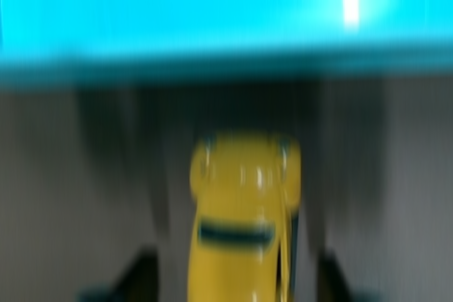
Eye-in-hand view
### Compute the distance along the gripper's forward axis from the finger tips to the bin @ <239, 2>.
0.010 meters or so.

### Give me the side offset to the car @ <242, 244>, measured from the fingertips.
My estimate is 0.003 meters right.

